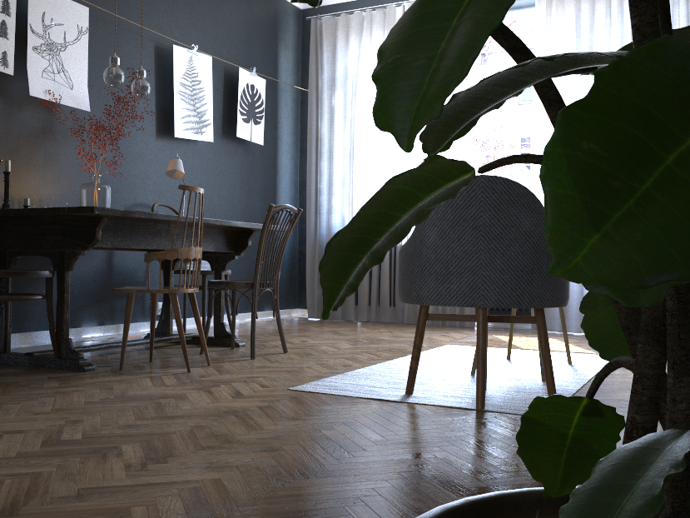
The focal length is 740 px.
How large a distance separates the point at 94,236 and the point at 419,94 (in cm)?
311

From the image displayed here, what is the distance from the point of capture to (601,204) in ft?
1.02

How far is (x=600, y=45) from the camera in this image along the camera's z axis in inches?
225

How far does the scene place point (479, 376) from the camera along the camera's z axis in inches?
102

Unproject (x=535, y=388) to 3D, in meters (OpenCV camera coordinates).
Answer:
(0.78, 0.53, 3.04)

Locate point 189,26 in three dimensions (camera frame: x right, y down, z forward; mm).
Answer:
(-1178, -1760, 5555)

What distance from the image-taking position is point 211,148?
5821mm

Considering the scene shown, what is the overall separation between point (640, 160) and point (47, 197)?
448 centimetres

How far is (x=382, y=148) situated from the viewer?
654 cm

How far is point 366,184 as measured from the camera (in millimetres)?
6558

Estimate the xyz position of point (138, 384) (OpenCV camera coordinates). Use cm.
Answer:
(-84, 51, 296)

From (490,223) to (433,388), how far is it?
79 cm

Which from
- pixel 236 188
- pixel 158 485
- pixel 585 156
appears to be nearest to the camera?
pixel 585 156

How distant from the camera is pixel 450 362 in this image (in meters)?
3.81

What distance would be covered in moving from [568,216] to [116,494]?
146cm

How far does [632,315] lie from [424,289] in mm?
2160

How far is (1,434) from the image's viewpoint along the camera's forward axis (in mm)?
2058

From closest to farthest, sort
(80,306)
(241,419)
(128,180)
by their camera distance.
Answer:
(241,419) < (80,306) < (128,180)

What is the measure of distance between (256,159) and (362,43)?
4.69 ft

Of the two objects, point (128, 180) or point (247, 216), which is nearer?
point (128, 180)

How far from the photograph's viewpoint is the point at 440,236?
8.62 feet

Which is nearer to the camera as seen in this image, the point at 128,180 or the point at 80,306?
the point at 80,306

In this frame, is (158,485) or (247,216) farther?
(247,216)
